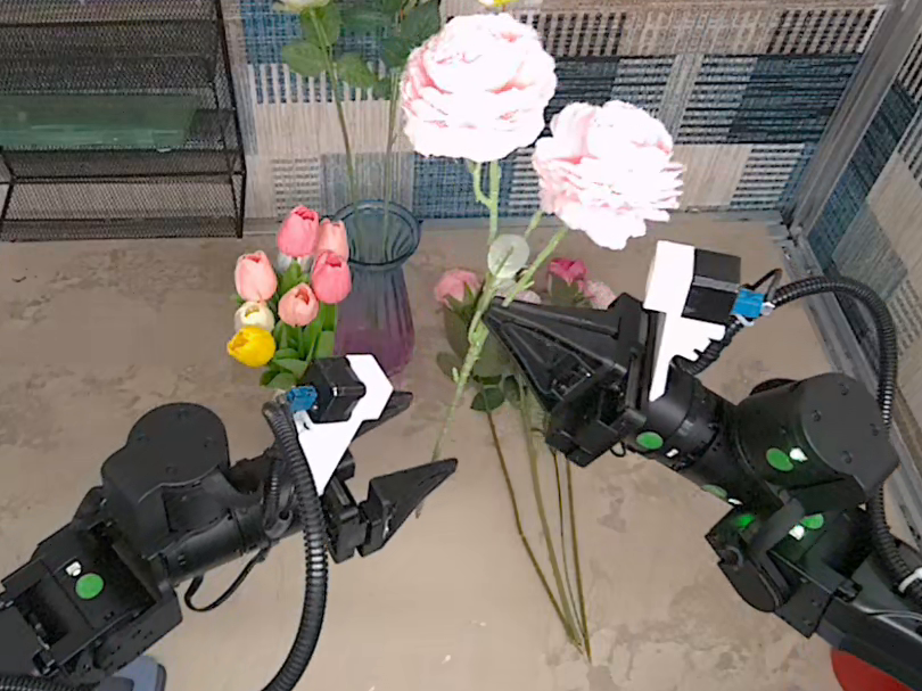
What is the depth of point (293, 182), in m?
1.221
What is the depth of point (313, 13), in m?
0.864
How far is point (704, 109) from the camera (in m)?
1.141
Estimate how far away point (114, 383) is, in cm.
106.9
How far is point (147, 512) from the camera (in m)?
0.476
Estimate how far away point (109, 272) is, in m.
1.191
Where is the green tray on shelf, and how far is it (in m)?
(32, 120), 0.994 m
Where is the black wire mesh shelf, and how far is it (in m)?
(62, 107), 1.077 m
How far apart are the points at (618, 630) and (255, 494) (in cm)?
51.0
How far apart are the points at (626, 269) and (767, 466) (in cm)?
73.4
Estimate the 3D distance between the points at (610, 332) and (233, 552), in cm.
27.3
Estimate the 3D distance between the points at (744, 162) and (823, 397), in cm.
82.5
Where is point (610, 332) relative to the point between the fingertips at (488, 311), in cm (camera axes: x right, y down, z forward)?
7.2, 1.3, -1.4
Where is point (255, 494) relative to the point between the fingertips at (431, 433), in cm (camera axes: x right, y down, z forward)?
-11.8, 2.9, -7.2
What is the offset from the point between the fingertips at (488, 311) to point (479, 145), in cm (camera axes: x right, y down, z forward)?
-2.3, -8.2, -11.9
